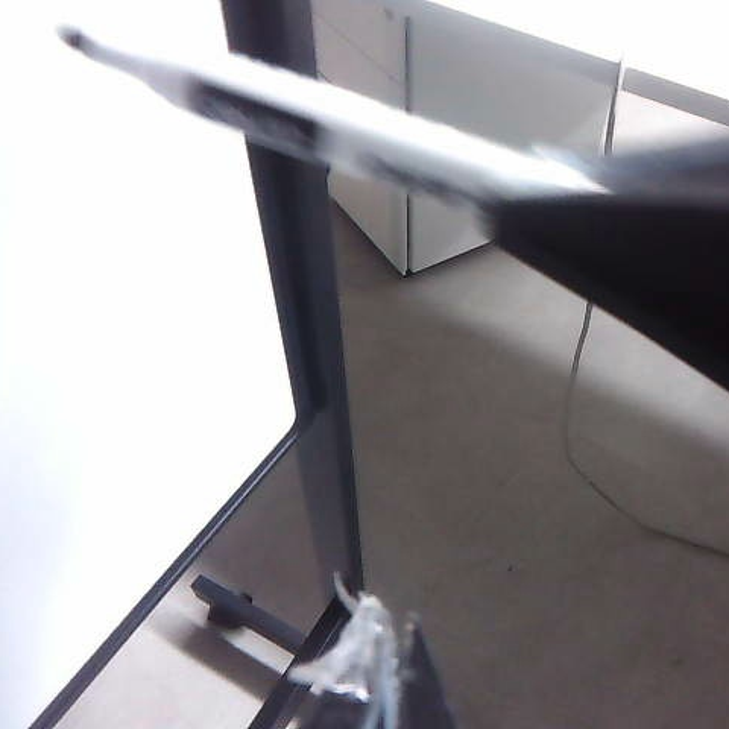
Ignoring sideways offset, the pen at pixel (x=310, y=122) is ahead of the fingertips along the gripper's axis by 0.080 m.
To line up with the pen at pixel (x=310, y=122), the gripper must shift left.
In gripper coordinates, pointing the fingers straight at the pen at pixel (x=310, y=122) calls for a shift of 0.021 m left and 0.055 m up.
